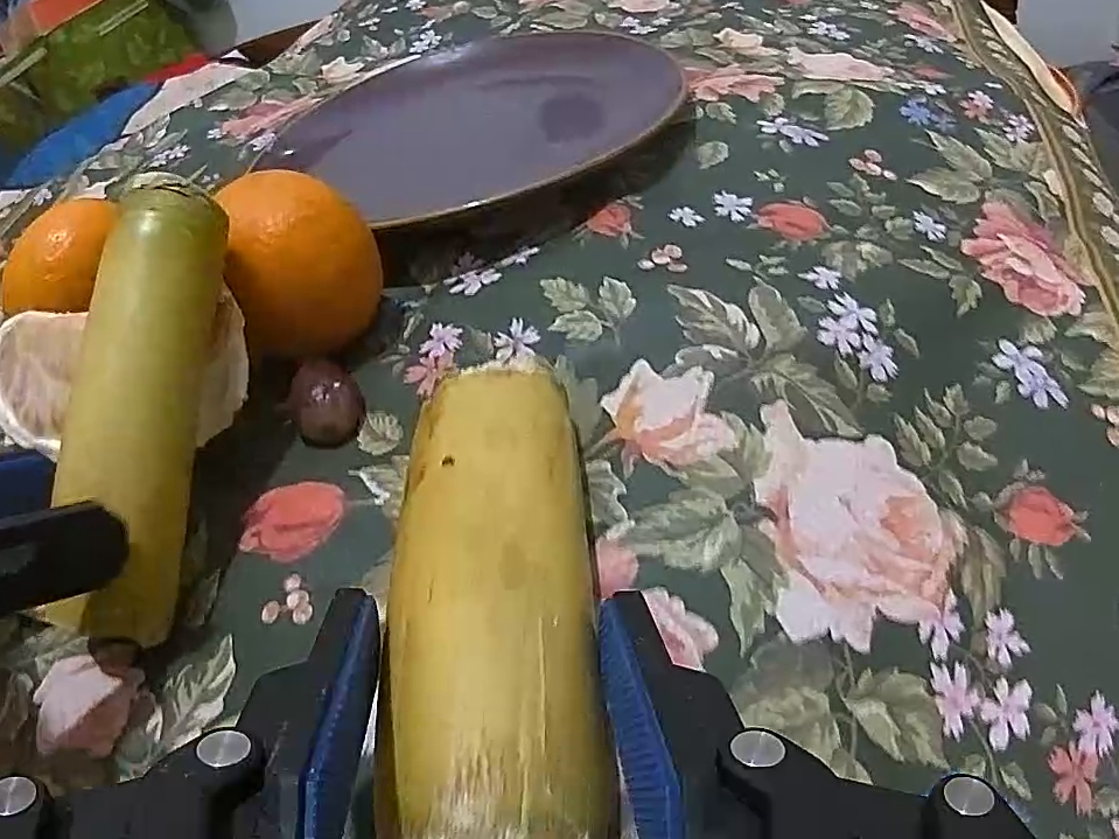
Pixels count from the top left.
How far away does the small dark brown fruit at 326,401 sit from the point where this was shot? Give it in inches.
Its depth is about 7 in.
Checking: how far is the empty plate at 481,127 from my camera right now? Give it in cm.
The empty plate at 481,127 sits about 30 cm away.
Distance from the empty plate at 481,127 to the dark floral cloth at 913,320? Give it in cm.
Somewhere around 20 cm.
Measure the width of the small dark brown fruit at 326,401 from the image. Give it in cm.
Best guess: 2 cm.
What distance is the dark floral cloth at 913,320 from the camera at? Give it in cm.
Estimated at 18 cm.
